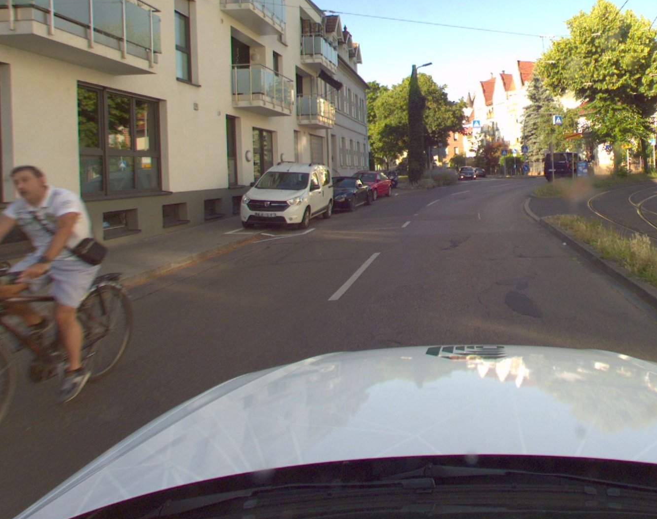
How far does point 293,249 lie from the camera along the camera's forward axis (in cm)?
1117

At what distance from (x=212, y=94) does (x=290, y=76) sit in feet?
23.9

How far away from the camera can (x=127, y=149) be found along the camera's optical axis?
14881 mm

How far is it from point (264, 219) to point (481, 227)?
552 cm

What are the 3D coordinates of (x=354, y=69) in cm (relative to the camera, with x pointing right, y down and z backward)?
(190, -1474, -3708)

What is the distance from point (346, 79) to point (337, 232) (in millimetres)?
22556

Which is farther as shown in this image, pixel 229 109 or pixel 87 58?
pixel 229 109

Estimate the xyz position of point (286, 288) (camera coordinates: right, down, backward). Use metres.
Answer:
(-0.52, 0.38, -7.40)

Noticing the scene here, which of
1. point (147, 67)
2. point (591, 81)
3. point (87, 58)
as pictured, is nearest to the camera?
point (87, 58)

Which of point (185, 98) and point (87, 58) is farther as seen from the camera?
point (185, 98)

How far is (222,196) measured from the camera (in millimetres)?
16369

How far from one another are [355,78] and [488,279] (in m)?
30.7

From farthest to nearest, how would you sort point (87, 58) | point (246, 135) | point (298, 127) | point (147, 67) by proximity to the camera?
point (298, 127), point (246, 135), point (147, 67), point (87, 58)

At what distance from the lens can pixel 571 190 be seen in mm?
20808

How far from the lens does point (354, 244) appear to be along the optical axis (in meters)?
10.8

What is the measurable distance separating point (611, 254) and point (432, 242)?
4.13 metres

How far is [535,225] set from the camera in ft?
37.0

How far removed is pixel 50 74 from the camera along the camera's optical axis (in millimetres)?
10147

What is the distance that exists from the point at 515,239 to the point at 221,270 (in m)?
5.69

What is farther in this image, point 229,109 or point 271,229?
point 229,109

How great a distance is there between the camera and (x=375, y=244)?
10.4m

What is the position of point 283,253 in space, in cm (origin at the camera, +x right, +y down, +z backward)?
(-84, -15, -1079)

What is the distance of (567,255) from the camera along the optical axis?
7.63 metres
